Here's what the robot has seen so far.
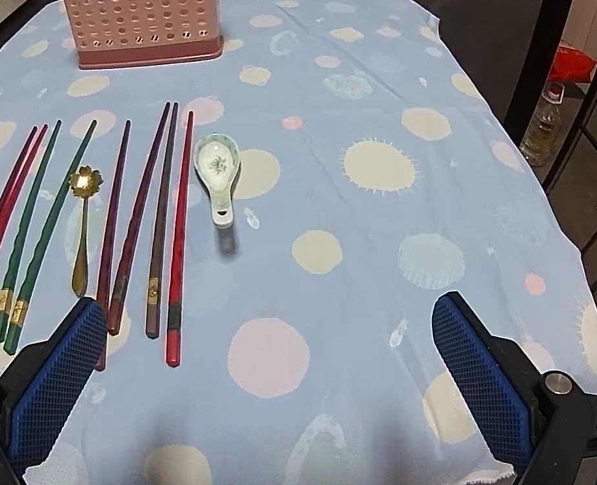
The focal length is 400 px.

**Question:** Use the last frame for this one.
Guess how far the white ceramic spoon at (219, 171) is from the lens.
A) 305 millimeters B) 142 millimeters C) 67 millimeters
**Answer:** A)

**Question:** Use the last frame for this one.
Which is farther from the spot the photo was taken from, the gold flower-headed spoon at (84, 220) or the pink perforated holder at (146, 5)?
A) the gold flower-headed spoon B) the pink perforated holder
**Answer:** B)

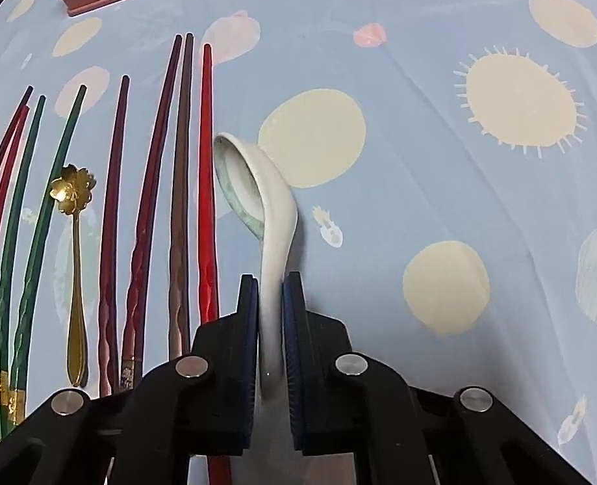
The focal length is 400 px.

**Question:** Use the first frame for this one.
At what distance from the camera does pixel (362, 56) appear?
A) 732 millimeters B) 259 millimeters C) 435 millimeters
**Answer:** C)

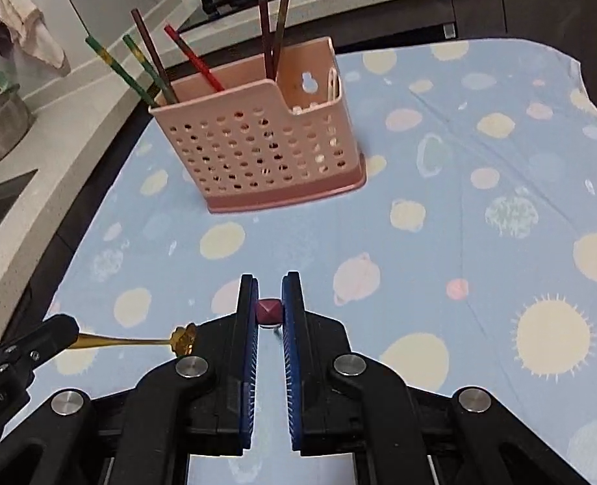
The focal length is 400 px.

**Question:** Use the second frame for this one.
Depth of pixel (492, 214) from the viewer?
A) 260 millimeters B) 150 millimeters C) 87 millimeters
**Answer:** B)

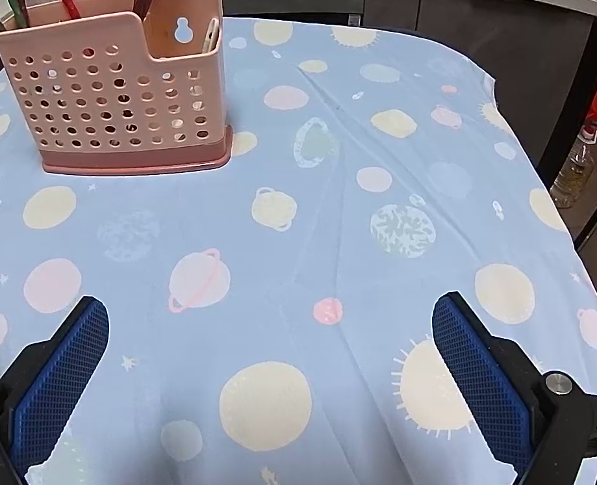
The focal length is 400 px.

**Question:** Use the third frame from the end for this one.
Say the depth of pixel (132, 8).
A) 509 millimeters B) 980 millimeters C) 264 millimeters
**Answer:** C)

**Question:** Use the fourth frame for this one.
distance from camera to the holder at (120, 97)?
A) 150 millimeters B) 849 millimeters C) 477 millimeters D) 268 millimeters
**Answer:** D)

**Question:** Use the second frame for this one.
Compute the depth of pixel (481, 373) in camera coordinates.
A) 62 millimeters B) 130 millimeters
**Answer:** B)

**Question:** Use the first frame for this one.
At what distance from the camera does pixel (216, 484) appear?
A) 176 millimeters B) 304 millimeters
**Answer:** A)

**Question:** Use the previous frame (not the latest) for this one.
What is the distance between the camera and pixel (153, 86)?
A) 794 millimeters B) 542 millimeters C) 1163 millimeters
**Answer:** A)

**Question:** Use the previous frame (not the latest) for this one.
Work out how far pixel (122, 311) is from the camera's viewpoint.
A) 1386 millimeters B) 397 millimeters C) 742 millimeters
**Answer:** B)

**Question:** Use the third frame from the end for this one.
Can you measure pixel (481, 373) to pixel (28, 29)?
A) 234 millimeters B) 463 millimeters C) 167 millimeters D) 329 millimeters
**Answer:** B)

